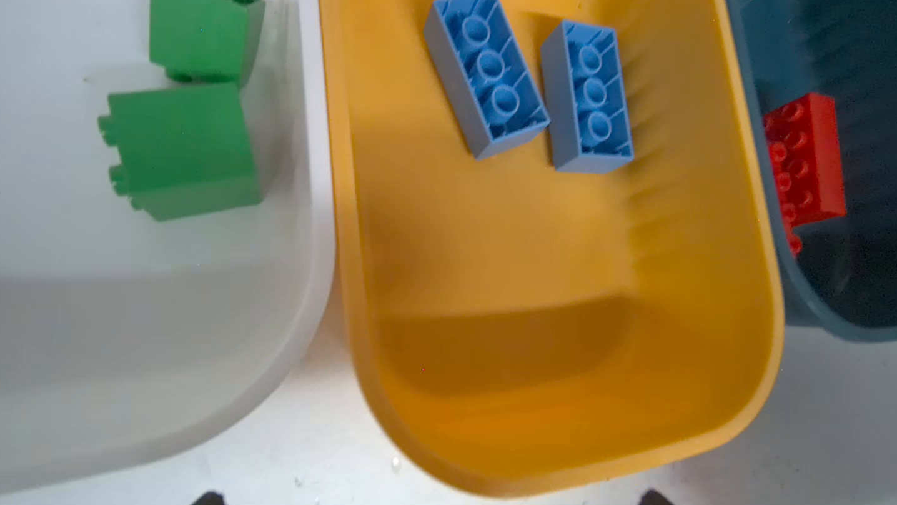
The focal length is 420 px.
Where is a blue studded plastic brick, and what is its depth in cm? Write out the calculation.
Location: (482, 69)
Edges: (444, 86), (522, 54)
Size in pixels = sqrt((522 - 444)^2 + (86 - 54)^2) = 84 px
True size: about 3.7 cm
Depth = focal length * true size / size in pixels = 420 * 3.7 / 84 = 18.5 cm
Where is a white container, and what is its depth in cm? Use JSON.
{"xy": [57, 337], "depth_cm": 14.6}
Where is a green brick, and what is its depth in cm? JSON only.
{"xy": [178, 132], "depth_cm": 13.6}
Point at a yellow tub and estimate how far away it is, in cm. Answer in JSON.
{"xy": [565, 317], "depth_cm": 20.3}
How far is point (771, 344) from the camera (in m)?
0.155
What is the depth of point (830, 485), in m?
0.241
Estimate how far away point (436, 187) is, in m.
0.193
